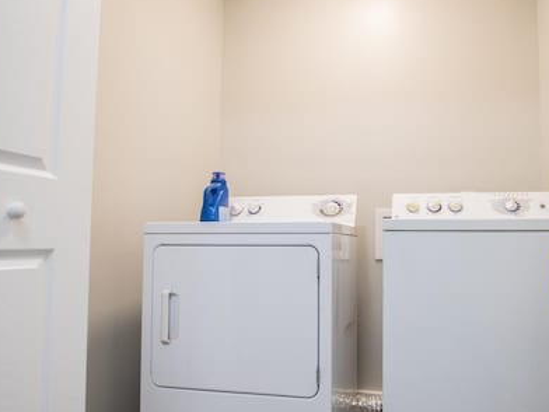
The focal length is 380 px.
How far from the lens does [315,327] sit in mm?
1268

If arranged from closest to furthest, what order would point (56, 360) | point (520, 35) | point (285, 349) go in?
1. point (56, 360)
2. point (285, 349)
3. point (520, 35)

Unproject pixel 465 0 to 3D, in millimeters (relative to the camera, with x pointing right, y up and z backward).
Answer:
(1087, 1159, -2016)

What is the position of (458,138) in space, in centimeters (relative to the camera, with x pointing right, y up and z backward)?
(103, 38, -197)

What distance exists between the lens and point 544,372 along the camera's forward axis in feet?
3.23

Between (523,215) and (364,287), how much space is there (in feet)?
2.92

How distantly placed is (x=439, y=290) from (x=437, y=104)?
1.30 metres

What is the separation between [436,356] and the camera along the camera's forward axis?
1.10 metres

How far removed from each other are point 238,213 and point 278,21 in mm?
1236

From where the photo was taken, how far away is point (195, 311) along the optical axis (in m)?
1.41

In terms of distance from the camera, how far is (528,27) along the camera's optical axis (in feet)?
6.19

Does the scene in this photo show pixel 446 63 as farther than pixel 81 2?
Yes

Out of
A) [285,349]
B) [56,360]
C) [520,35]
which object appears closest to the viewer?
[56,360]

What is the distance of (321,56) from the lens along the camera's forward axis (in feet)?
7.47

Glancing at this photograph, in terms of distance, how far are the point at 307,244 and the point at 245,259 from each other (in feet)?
0.75

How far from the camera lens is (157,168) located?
6.32ft

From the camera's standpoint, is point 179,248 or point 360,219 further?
point 360,219

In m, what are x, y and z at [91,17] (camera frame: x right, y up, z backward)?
(-0.46, 0.49, -1.11)

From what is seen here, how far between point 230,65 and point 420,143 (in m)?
1.30

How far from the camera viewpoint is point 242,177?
240 cm

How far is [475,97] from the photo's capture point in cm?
196

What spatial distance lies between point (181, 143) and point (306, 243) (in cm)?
109

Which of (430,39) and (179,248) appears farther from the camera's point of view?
(430,39)
